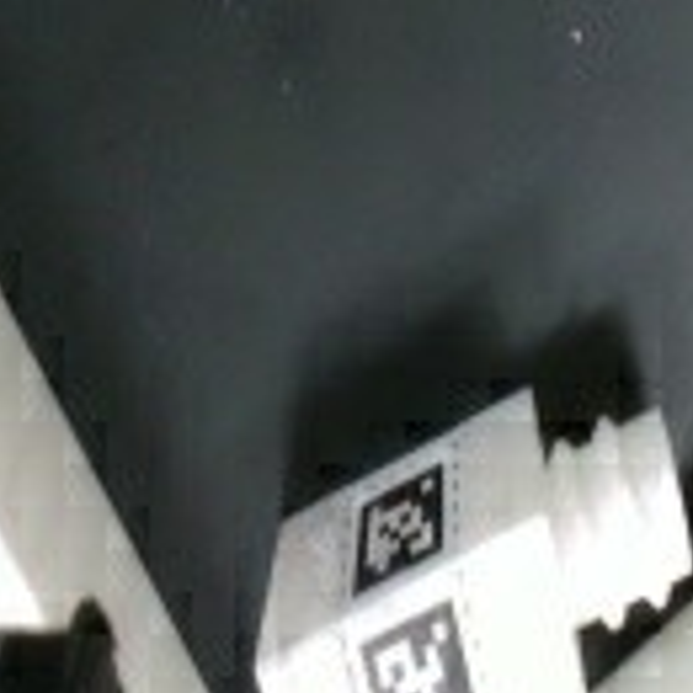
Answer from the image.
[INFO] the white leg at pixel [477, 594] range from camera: 16.7 cm.
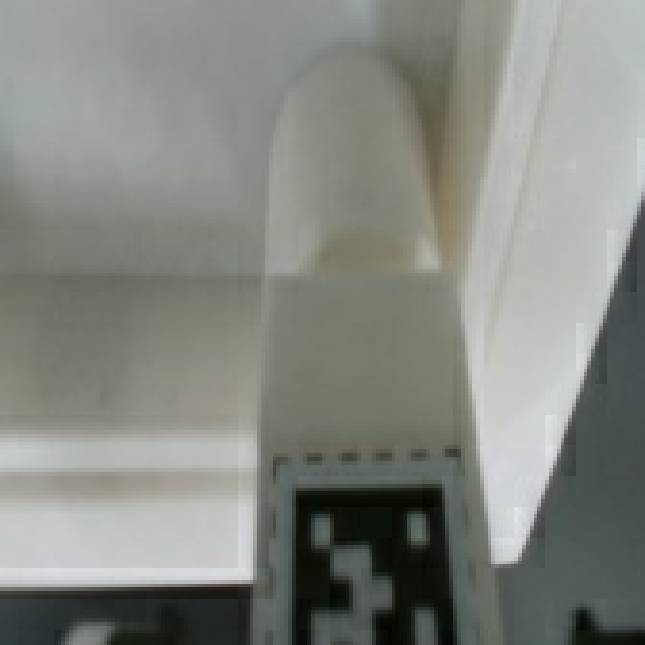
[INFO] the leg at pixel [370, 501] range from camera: 8.3 cm.
